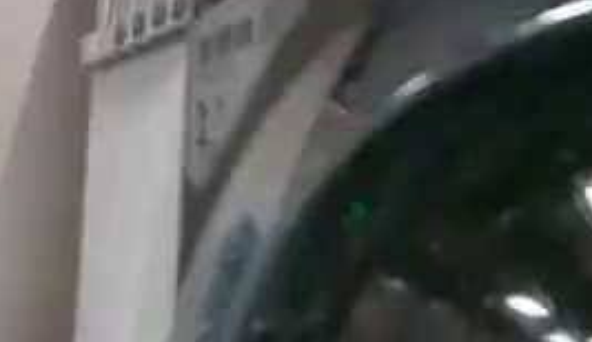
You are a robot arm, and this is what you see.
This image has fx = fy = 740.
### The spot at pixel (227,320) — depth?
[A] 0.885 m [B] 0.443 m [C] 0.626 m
B

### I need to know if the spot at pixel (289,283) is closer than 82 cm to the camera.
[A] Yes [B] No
A

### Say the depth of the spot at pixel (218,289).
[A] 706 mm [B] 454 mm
B

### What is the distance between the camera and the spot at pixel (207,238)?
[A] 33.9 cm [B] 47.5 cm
B

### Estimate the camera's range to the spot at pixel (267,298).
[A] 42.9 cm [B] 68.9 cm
A

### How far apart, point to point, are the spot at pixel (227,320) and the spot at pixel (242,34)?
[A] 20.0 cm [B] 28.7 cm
A

